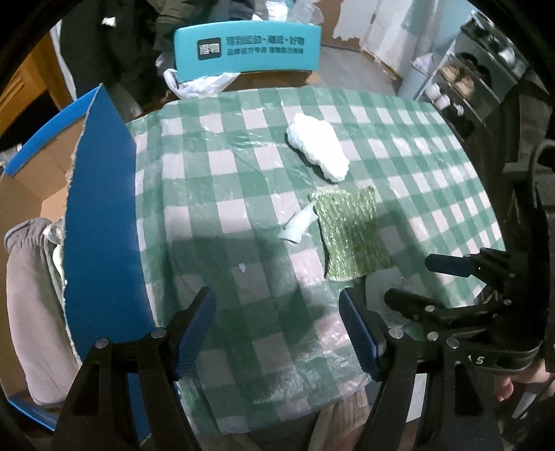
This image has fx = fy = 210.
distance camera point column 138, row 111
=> About 56.1 cm from the camera.
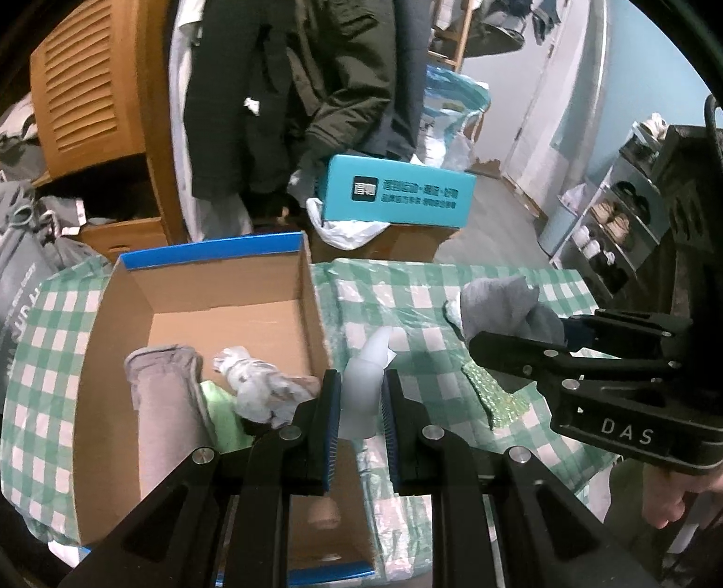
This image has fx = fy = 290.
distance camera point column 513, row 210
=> About 151.2 cm from the camera.
